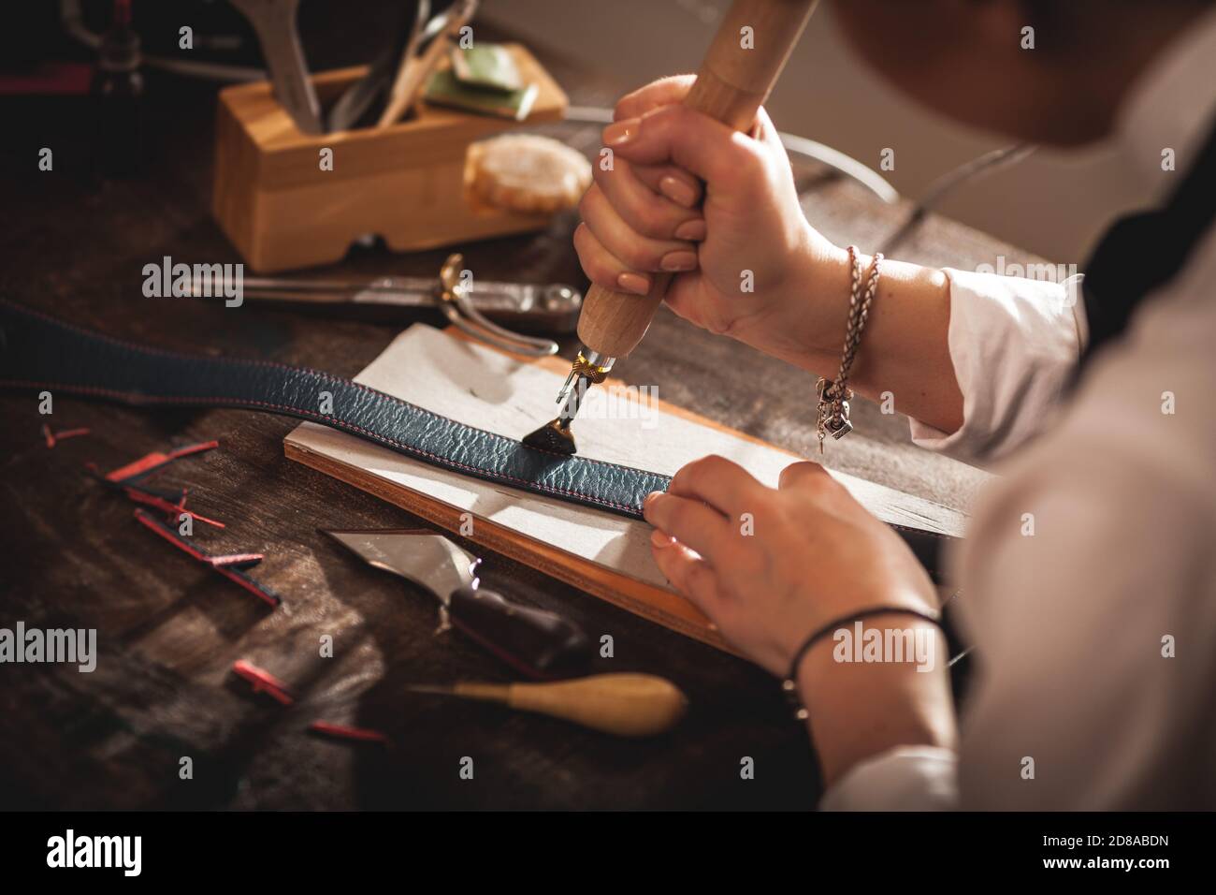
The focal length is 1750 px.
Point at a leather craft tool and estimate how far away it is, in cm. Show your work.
Pixel: (441, 295)
Opposite edges: (194, 280), (576, 316)
Apparent span = √((576 − 194)² + (316 − 280)²) = 384 px
True span ≈ 21.2 cm
Distance from the camera = focal length × true span ÷ apparent span = 1750 × 21.2 ÷ 384 = 96.6 cm
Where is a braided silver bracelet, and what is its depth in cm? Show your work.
Pixel: (851, 344)
Opposite edges: (822, 450), (875, 256)
Apparent span = √((875 − 822)² + (450 − 256)²) = 201 px
True span ≈ 10.1 cm
Distance from the camera = focal length × true span ÷ apparent span = 1750 × 10.1 ÷ 201 = 87.9 cm
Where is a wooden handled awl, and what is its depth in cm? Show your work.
Pixel: (587, 700)
Opposite edges: (410, 688), (685, 708)
Apparent span = √((685 − 410)² + (708 − 688)²) = 276 px
True span ≈ 11.6 cm
Distance from the camera = focal length × true span ÷ apparent span = 1750 × 11.6 ÷ 276 = 73.6 cm
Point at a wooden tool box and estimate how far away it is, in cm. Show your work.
Pixel: (360, 175)
Opposite edges: (214, 190), (564, 112)
Apparent span = √((564 − 214)² + (190 − 112)²) = 359 px
True span ≈ 20.6 cm
Distance from the camera = focal length × true span ÷ apparent span = 1750 × 20.6 ÷ 359 = 100.4 cm
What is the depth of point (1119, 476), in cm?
61.0
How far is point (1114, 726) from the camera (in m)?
0.615
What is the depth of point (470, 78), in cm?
102.5
